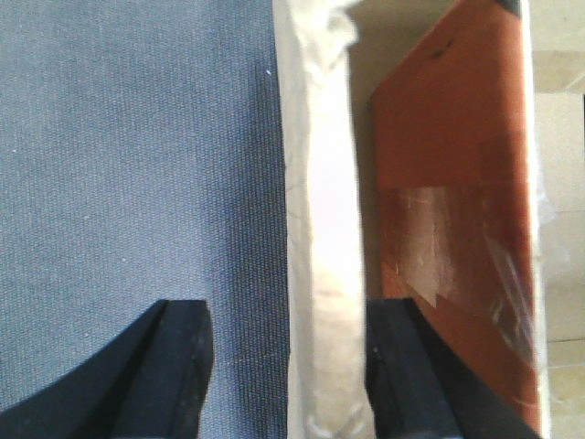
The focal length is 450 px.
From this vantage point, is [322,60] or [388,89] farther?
[388,89]

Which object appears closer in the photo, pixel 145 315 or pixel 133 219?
pixel 145 315

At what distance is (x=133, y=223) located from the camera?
0.866ft

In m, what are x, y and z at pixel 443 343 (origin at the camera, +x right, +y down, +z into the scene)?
(0.032, 0.029, 0.091)

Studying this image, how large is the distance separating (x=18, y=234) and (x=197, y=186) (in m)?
0.107

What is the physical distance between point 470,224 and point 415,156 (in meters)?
0.055

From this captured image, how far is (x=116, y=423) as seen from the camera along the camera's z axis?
0.072 m

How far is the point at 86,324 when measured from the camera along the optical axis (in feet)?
0.861

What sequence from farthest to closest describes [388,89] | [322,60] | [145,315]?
[388,89] > [145,315] > [322,60]

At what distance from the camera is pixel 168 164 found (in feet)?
0.868

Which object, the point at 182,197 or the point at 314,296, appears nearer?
the point at 314,296

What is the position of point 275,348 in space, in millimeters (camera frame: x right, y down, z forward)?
(-4, 87, 265)

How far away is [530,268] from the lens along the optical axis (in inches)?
4.30

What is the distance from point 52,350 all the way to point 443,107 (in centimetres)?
24.6

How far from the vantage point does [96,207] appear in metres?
0.264

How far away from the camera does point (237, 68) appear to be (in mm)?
265

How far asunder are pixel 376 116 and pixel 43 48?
196 mm

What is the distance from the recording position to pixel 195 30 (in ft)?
0.872

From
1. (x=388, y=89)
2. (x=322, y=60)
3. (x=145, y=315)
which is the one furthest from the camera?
(x=388, y=89)

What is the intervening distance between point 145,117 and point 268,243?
0.103 m

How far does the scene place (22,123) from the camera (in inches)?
10.42

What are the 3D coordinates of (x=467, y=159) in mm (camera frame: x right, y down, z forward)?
(58, -12, 141)

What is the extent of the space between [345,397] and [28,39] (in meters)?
0.274
